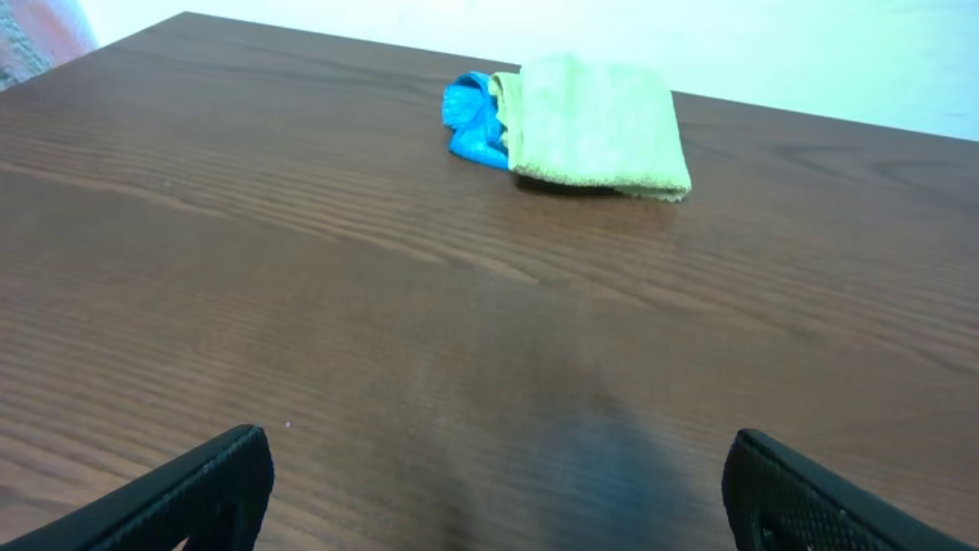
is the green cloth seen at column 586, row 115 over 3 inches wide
yes

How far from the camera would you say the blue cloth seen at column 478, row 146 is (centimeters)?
Depth: 41.4 centimeters.

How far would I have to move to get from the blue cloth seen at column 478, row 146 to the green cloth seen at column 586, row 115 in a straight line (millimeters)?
Around 92 millimeters.

